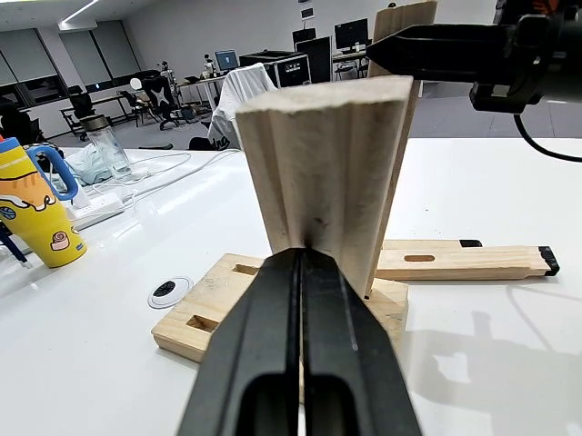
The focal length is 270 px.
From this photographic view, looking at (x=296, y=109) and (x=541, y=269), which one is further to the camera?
(x=541, y=269)

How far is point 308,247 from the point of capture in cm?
10.4

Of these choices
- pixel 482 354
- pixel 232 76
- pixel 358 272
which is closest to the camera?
pixel 358 272

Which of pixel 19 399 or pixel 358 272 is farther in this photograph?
pixel 19 399

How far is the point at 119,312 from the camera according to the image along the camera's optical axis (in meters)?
0.355

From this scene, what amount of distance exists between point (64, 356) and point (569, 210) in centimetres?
65.1

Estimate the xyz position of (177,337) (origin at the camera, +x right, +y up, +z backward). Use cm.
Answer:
(-11.7, -9.8, -27.0)

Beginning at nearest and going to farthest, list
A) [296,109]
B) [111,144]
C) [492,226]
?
[296,109] → [492,226] → [111,144]

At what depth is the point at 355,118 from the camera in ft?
0.246

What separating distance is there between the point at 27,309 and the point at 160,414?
0.321 meters

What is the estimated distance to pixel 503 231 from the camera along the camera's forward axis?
353mm

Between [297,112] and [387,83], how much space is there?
0.029m

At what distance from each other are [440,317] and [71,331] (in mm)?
429

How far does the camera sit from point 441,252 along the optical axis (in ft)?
1.025

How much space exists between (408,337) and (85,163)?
1.013m

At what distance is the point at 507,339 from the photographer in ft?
0.784

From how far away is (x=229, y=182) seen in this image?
26.52 inches

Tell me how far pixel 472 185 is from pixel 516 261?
21.7 centimetres

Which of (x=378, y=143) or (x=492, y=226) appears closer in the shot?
(x=378, y=143)

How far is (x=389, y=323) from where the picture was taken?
24.1cm

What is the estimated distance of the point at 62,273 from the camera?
46.2 cm

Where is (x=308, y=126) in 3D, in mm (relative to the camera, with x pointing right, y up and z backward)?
(3, 31, -75)

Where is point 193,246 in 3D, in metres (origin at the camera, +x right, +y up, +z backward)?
(-0.171, -0.014, -0.453)
